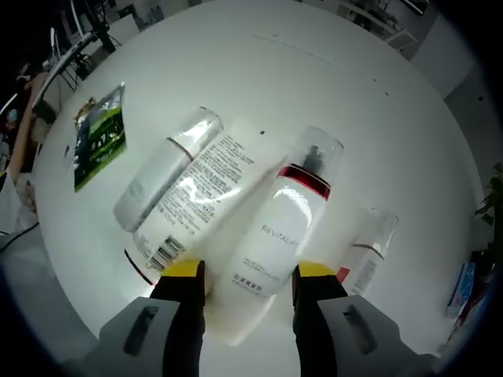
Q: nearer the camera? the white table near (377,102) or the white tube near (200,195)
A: The white tube, by the look of it.
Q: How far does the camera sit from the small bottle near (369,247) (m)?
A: I'd estimate 0.100 m.
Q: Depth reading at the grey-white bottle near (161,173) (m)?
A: Looks like 0.118 m.
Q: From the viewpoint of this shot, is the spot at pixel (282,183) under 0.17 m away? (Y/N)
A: Y
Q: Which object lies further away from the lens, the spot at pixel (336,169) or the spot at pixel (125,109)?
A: The spot at pixel (125,109) is further away.
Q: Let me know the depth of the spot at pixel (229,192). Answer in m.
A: 0.125 m from the camera.
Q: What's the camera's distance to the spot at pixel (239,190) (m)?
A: That's 0.128 m.
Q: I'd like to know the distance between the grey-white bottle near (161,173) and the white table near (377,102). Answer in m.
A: About 0.297 m apart.
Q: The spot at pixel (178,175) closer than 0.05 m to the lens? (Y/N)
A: N
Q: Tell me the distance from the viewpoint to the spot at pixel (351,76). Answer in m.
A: The depth is 0.185 m.
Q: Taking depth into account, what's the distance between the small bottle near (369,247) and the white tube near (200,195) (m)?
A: It comes to 0.136 m.
